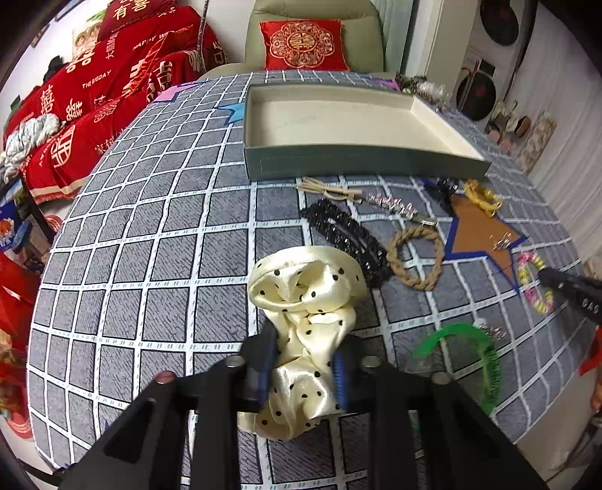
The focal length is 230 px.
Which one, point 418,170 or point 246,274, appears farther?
point 418,170

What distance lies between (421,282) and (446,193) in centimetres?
10.0

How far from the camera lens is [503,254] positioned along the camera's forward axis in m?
0.168

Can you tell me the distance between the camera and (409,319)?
133 millimetres

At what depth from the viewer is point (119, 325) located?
119 mm

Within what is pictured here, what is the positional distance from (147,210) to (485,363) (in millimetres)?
297

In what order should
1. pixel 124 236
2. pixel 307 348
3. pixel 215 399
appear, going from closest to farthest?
pixel 215 399
pixel 307 348
pixel 124 236

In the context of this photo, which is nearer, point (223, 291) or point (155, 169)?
point (223, 291)

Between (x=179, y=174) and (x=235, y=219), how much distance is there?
0.095 metres

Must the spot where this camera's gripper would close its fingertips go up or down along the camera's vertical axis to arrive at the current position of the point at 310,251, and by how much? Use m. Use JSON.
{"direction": "up", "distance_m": 0.038}

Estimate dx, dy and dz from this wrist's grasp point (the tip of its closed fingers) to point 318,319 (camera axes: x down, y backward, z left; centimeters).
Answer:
(-0.7, 3.0, -0.7)

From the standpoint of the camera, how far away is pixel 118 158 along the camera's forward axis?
0.224m

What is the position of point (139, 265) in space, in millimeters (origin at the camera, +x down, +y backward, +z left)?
(5, -144, 125)

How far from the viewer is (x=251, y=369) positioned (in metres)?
0.078

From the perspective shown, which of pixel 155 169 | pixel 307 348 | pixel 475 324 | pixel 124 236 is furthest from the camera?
pixel 155 169

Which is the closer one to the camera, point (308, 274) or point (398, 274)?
point (308, 274)

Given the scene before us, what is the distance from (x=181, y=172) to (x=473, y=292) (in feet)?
0.936

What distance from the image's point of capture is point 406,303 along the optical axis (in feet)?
0.456

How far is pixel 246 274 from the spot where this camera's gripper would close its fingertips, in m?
0.046

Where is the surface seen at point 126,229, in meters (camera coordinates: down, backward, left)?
(-0.025, -0.160, 0.156)

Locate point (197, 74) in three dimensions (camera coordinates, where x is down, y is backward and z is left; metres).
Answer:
(-0.801, -0.695, 0.464)

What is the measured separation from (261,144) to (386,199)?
0.462 feet

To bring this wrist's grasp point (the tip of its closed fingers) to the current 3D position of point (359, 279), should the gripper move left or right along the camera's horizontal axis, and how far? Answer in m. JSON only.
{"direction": "right", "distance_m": 0.027}

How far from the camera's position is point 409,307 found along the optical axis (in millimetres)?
138

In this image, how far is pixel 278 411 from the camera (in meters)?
0.083

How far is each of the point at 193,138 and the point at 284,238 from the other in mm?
202

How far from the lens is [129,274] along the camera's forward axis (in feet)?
0.456
